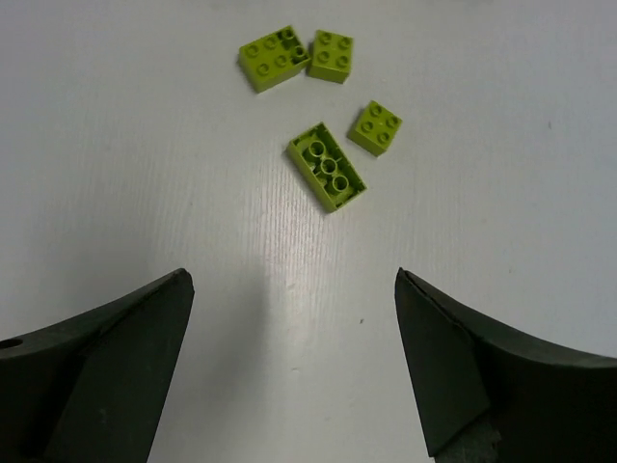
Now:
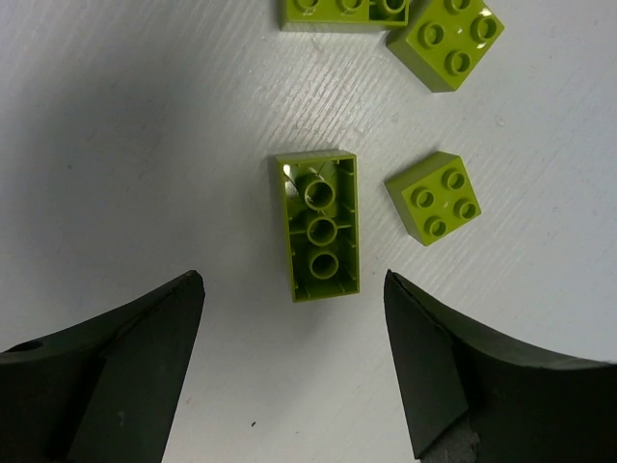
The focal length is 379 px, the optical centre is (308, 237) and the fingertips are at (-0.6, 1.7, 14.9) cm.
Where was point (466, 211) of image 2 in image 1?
[393, 122]
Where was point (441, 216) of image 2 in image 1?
[382, 130]
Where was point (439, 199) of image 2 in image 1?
[375, 122]
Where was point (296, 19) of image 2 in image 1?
[263, 80]
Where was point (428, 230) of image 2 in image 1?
[381, 140]
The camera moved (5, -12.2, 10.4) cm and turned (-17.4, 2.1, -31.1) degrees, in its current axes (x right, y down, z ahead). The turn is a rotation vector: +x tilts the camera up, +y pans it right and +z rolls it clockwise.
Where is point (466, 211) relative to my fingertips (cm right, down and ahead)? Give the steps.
Same point in image 1: (393, 122)
Lens distortion: small
Corrected for the turn = (393, 122) rotated by (17.4, -2.1, 31.1) degrees = (474, 56)
Shift in y = 56 − 211 = -155 px
Pixels from centre = 56 − 237 = -181 px
Depth = (focal length × move down − pixels from centre × move ahead) ÷ shift = (379 × (-12.2) − (-181) × 10.4) ÷ (-155) = (-4623.8 − (-1882.4)) ÷ (-155) = -2741.4 ÷ (-155) = 17.7 cm
Right of the camera = (x − centre x) × depth ÷ focal length = (466 − 308) × 17.7 ÷ 379 = 7.4 cm
Down from the camera = (y − centre y) × depth ÷ focal length = (211 − 237) × 17.7 ÷ 379 = -1.2 cm
From the fingertips = (right, down, depth) − fingertips = (7.4, -1.2, 17.7) − (-0.6, 1.7, 14.9) = (8.0, -2.9, 2.8) cm
Between the fingers? no
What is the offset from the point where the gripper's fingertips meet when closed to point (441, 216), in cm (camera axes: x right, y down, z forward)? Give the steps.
Same point in image 1: (382, 130)
Lens distortion: small
Corrected for the turn = (382, 130) rotated by (17.4, -2.1, 31.1) degrees = (459, 58)
Shift in y = 58 − 216 = -158 px
Pixels from centre = 58 − 237 = -179 px
Depth = (focal length × move down − pixels from centre × move ahead) ÷ shift = (379 × (-12.2) − (-179) × 10.4) ÷ (-158) = (-4623.8 − (-1861.6)) ÷ (-158) = -2762.2 ÷ (-158) = 17.5 cm
Right of the camera = (x − centre x) × depth ÷ focal length = (441 − 308) × 17.5 ÷ 379 = 6.1 cm
Down from the camera = (y − centre y) × depth ÷ focal length = (216 − 237) × 17.5 ÷ 379 = -1.0 cm
From the fingertips = (right, down, depth) − fingertips = (6.1, -1.0, 17.5) − (-0.6, 1.7, 14.9) = (6.7, -2.7, 2.6) cm
Between the fingers? no
